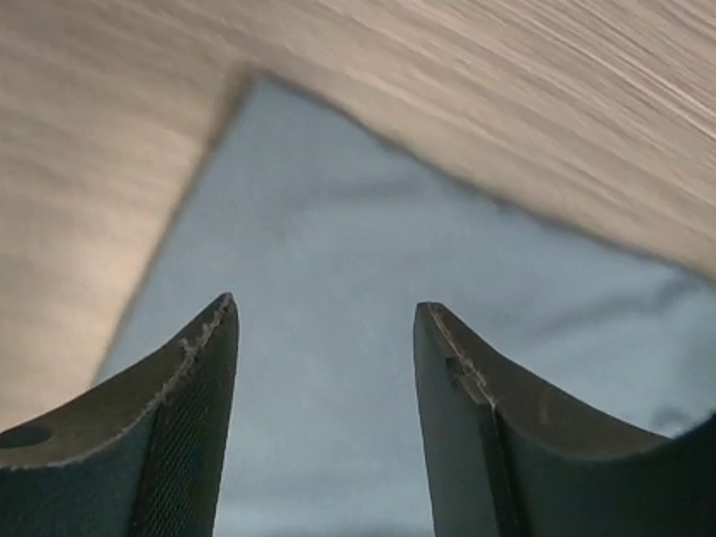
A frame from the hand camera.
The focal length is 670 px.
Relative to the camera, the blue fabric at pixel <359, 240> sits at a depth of 23.5 centimeters.
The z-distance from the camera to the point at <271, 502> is 27.7 centimeters.
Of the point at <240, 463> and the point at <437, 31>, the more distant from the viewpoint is the point at <240, 463>.
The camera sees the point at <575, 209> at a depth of 25.9 centimeters.
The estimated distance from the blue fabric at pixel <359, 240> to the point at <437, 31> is 7.5 centimeters.
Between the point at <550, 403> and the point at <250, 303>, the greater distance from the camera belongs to the point at <250, 303>.
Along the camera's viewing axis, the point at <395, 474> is 29.3 centimeters out.
